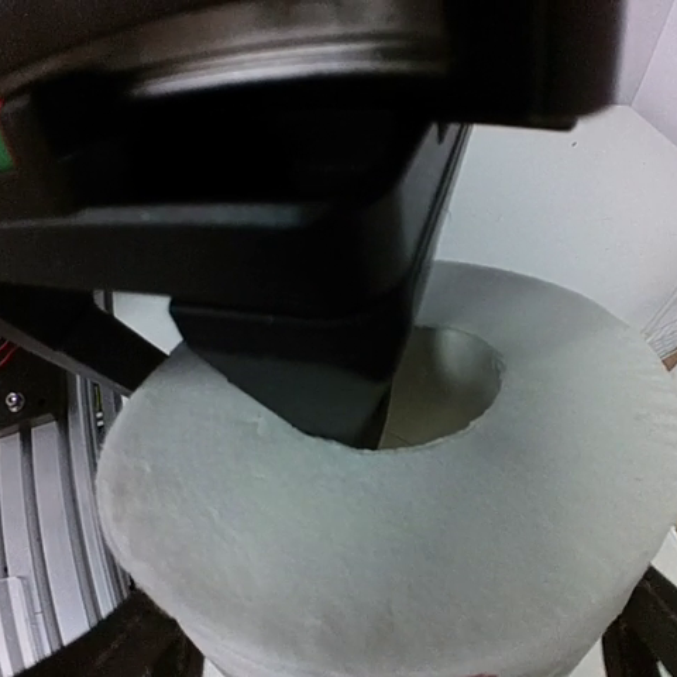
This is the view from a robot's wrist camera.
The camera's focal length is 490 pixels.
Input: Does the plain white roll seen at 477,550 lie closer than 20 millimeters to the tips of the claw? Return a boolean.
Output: false
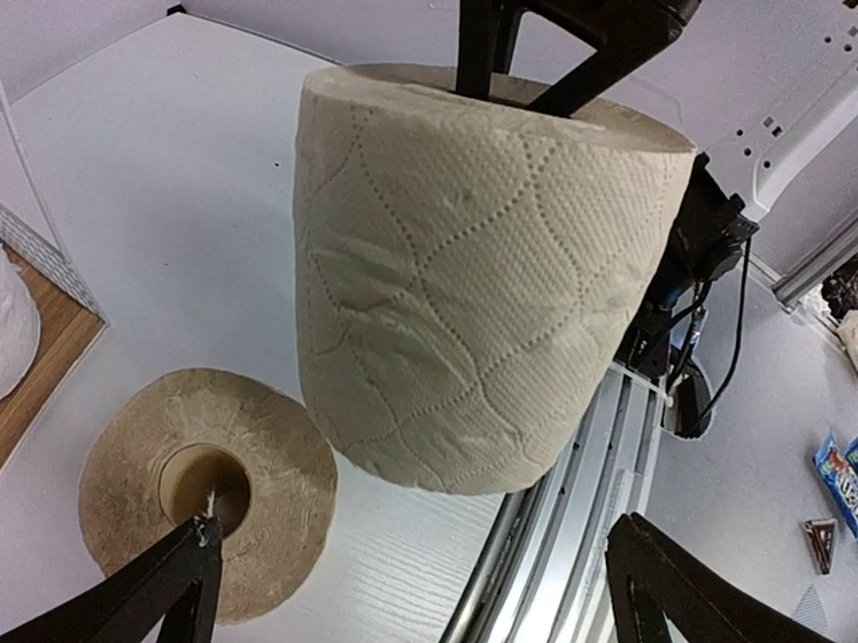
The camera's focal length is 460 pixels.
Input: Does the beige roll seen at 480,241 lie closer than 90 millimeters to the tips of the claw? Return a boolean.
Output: true
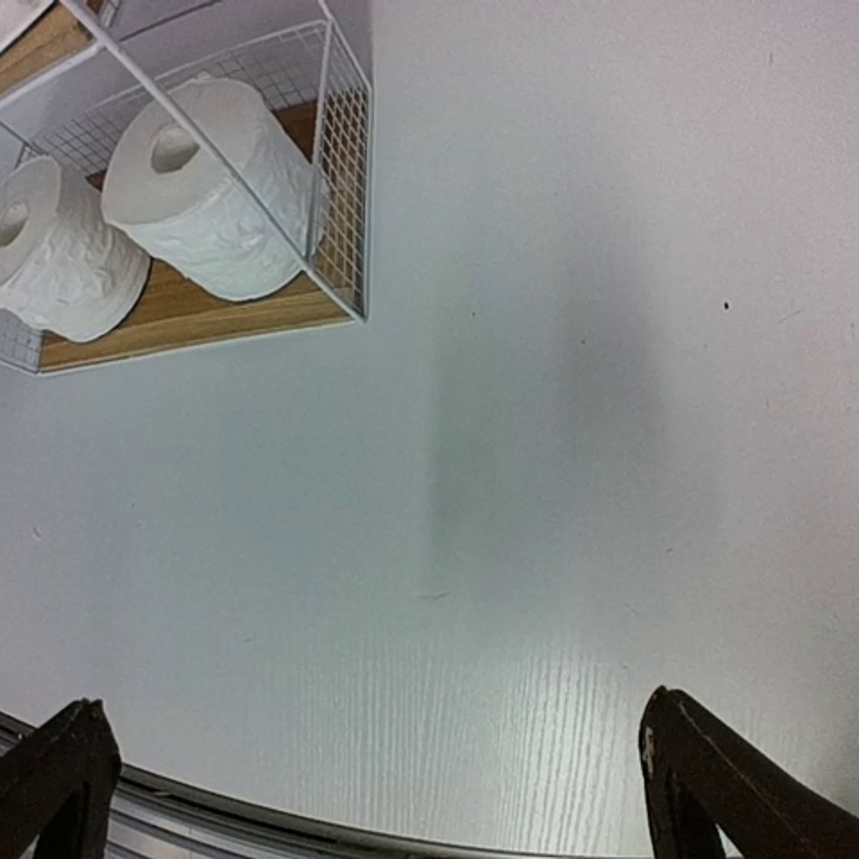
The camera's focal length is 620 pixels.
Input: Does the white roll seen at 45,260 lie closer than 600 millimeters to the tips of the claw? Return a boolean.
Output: true
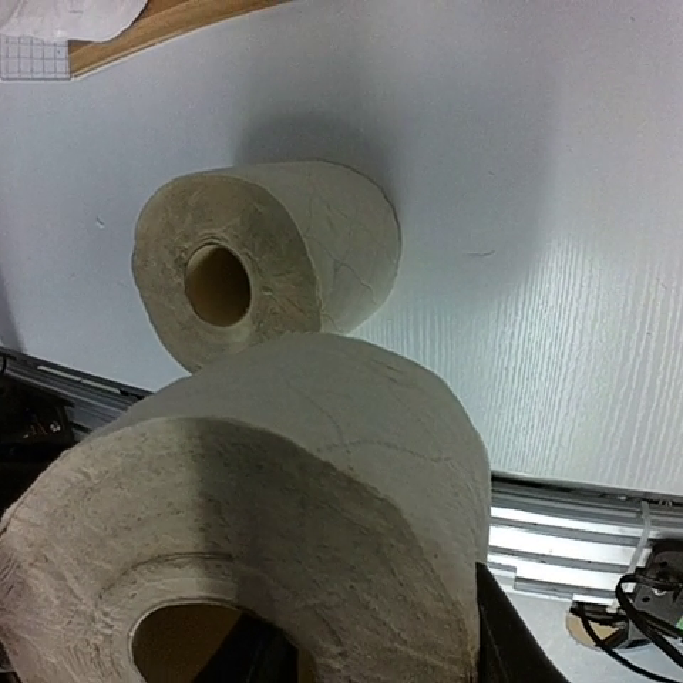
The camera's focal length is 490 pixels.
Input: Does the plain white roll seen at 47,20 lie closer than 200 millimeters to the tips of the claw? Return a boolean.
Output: false
